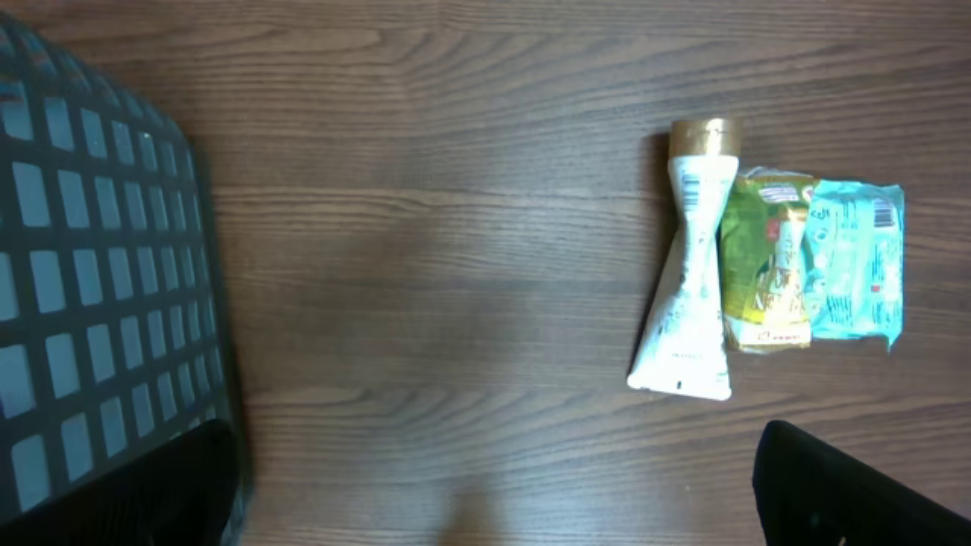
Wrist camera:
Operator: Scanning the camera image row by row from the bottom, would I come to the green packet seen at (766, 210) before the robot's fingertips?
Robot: no
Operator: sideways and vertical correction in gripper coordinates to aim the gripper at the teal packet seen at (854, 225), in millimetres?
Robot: right by 278, down by 57
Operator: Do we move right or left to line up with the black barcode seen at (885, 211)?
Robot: right
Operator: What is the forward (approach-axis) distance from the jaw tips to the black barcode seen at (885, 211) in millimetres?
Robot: 269
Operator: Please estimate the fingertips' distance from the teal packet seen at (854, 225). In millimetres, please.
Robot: 398
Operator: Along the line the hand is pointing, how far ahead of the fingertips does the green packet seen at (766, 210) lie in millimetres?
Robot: 257
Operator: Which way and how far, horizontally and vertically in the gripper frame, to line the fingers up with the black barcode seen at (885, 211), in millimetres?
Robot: right by 290, down by 43
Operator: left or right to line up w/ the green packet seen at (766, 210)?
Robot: right
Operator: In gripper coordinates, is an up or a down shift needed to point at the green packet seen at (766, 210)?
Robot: down
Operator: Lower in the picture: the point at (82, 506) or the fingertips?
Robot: the point at (82, 506)
